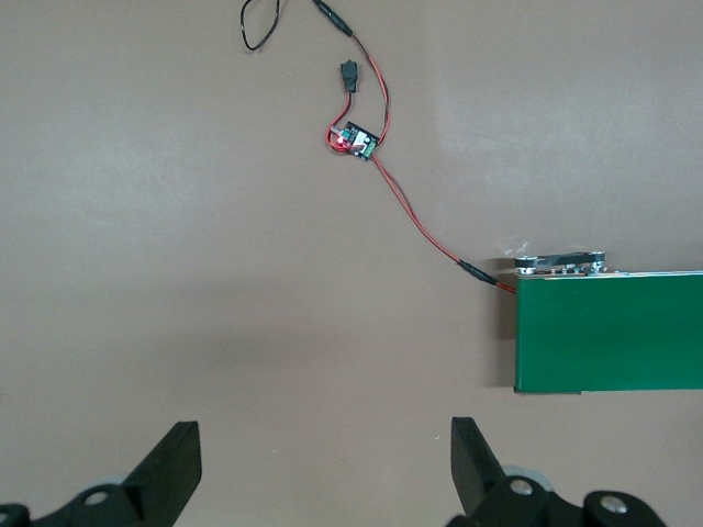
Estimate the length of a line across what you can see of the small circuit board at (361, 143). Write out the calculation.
Real size: about 5.0 cm
Opposite edges: (340, 132), (373, 150)
Size in pixels = sqrt((373 - 340)^2 + (150 - 132)^2) = 38 px
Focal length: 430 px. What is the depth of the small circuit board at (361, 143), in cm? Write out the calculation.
Distance from the camera = focal length * real size / size in pixels = 430 * 5.0 / 38 = 56.6 cm
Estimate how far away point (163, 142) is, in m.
0.595
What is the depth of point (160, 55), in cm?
57.6
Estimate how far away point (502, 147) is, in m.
0.570
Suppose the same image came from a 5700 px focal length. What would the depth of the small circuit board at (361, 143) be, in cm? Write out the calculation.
Distance from the camera = focal length * real size / size in pixels = 5700 * 5.0 / 38 = 750.0 cm
